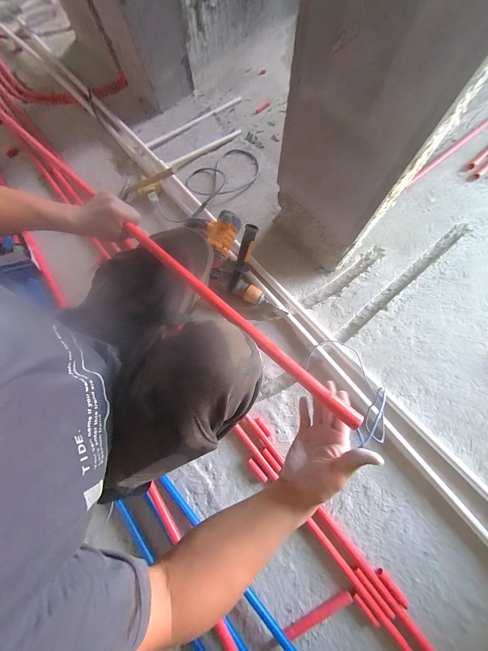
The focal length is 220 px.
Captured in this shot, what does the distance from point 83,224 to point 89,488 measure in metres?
0.46

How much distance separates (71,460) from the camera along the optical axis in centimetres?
21.9

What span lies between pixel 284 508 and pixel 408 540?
555 millimetres

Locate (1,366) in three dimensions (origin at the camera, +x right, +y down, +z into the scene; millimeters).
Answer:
(-202, 34, 184)

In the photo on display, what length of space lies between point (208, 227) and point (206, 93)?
5.087 feet

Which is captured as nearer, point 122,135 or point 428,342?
point 428,342

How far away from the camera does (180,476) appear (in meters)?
0.63

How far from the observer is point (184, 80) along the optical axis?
1.05 m

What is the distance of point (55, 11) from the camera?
1.30 m

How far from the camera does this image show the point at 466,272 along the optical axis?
0.78 meters

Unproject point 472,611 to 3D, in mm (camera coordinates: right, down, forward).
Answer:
(574, 716, 552)

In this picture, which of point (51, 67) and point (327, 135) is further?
point (51, 67)

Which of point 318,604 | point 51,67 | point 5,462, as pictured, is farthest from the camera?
point 51,67

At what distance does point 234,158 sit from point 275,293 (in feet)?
2.10

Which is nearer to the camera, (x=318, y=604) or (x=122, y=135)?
(x=318, y=604)

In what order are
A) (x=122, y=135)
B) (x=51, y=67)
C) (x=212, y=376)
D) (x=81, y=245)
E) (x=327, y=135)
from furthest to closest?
(x=51, y=67) > (x=122, y=135) > (x=81, y=245) > (x=327, y=135) > (x=212, y=376)

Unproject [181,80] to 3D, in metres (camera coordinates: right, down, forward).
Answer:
(-0.299, -1.176, 1.055)

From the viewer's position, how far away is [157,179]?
85.6 cm

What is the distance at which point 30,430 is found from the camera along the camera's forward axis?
0.19 metres

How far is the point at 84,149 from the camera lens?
1075mm

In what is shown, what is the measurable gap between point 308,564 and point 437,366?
2.200ft

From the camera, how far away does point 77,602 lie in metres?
0.17

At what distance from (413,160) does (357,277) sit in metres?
0.43
